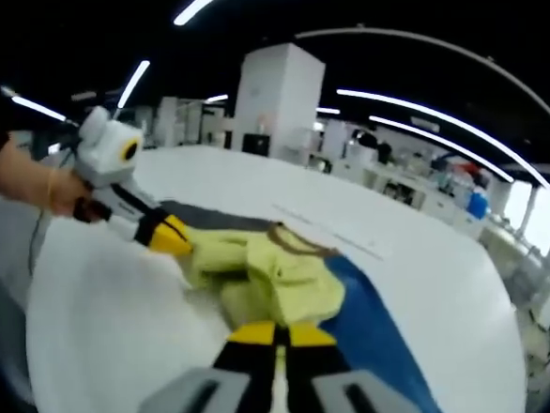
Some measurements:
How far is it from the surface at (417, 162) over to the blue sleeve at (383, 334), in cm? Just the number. 596.8
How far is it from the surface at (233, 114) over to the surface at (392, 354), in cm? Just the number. 368.3
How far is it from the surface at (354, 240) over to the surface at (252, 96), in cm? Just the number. 316.6
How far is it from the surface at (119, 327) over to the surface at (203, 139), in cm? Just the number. 693.6
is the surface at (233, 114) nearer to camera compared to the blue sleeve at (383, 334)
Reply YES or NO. NO.
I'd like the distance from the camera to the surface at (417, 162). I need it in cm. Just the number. 445.0
